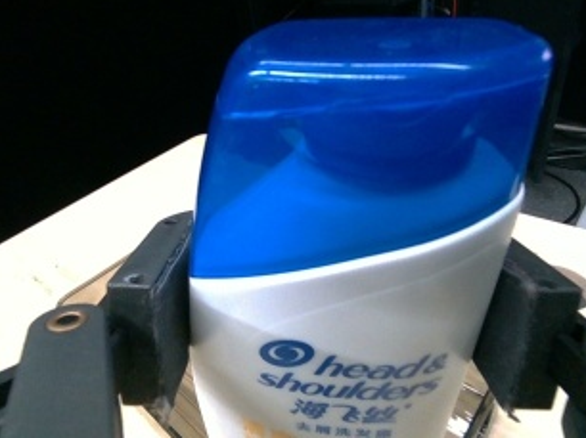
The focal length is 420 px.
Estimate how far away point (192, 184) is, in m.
0.556
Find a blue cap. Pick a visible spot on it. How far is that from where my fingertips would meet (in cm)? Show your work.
Where the fingertips would meet: at (313, 232), depth ≈ 11.2 cm
Blue cap: at (376, 117), depth ≈ 5.3 cm
Ahead = object depth - fingertip depth = 5.3 - 11.2 = -5.9 cm
Right of the fingertips ≈ 0.3 cm
Down from the fingertips ≈ -1.8 cm
Distance = sqrt(ahead^2 + right^2 + down^2) = sqrt((-5.9)^2 + 0.3^2 + (-1.8)^2) = 6.2 cm
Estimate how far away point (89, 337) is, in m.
0.061
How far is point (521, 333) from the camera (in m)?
0.070
